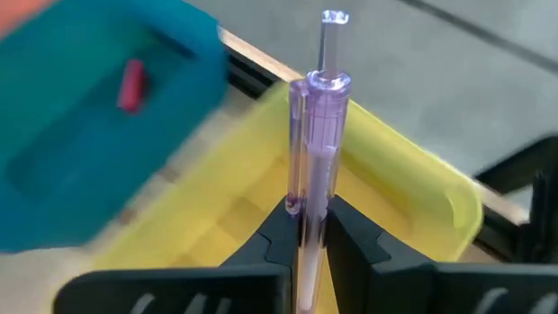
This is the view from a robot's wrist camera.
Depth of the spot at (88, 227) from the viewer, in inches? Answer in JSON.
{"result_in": 7.7}
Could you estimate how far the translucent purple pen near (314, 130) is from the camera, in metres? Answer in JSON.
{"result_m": 0.078}
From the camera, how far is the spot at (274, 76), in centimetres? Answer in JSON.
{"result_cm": 23.7}
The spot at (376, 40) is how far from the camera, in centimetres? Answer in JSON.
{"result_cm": 138.5}
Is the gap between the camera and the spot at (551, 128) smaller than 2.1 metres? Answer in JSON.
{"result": true}
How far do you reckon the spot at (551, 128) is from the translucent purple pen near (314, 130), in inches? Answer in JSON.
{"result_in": 61.8}
